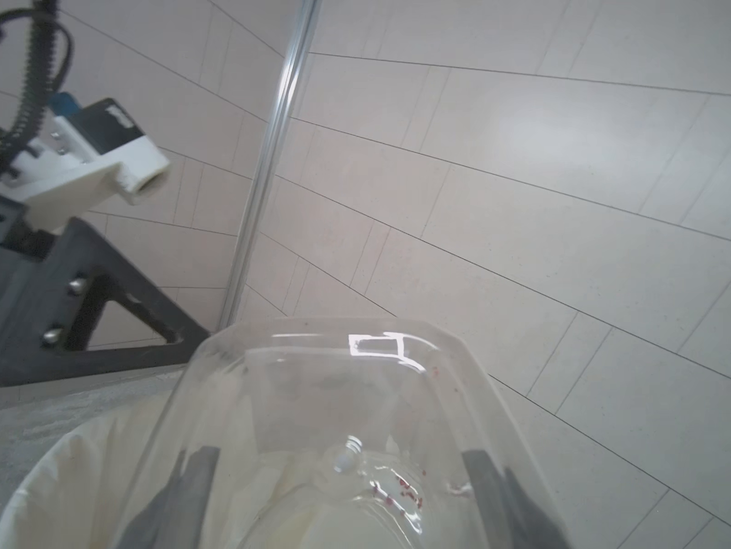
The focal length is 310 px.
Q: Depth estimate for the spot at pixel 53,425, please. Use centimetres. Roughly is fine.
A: 45
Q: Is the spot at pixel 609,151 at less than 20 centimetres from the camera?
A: no
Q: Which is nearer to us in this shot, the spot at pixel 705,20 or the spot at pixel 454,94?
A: spot at pixel 705,20
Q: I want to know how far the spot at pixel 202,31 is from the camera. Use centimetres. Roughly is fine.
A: 52
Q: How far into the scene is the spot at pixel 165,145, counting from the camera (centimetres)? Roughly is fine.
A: 54
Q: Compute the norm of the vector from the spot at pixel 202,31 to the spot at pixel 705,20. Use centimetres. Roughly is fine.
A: 67
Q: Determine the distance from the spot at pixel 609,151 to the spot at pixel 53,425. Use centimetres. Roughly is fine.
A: 89
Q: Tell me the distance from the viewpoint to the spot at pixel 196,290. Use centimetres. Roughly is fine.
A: 67
